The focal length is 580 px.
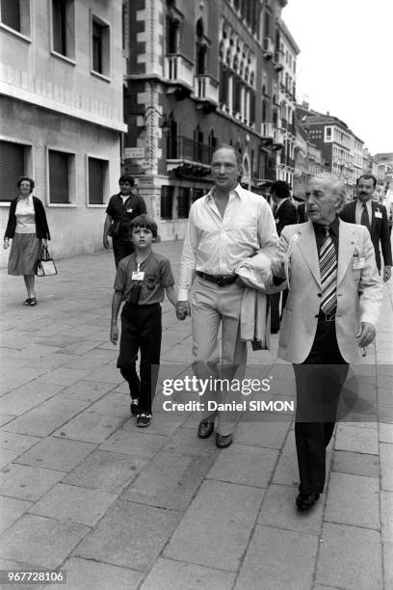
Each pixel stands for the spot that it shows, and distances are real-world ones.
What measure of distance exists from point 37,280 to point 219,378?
851 cm

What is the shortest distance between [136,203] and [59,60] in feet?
27.7

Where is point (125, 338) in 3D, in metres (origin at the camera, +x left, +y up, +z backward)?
(0.52, -0.32, -4.23)

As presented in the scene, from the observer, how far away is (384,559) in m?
2.63

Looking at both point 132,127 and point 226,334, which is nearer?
point 226,334

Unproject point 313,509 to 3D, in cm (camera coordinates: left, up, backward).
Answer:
(-62, -114, -309)

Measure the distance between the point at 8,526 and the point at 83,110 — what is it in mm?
15199

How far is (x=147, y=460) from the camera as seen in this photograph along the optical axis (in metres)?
3.65

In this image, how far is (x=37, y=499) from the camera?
10.3ft

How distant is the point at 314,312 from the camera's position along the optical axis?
311cm

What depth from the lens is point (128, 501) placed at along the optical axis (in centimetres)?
313

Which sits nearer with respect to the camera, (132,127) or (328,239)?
(328,239)

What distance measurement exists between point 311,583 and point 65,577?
3.46ft

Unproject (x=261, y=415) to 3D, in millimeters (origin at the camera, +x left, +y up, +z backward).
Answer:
(-507, -935, -4508)

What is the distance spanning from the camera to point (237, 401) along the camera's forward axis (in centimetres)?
411

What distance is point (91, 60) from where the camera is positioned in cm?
1694

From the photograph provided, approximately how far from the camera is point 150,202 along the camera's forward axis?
23.6 meters

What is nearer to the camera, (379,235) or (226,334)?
(226,334)

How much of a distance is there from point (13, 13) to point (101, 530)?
45.1 feet

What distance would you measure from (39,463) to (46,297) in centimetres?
643

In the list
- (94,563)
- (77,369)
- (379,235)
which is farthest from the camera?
(379,235)

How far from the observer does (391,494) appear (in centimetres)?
326

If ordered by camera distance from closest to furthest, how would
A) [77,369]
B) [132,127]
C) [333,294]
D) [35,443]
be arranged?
[333,294], [35,443], [77,369], [132,127]
